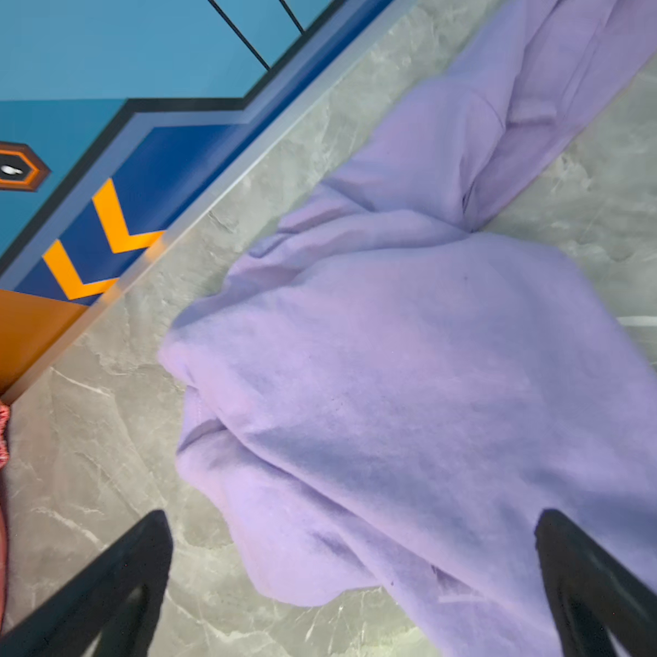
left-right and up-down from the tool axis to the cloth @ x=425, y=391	right: 3.7 cm, then down: 2.2 cm
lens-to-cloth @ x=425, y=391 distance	17.6 cm
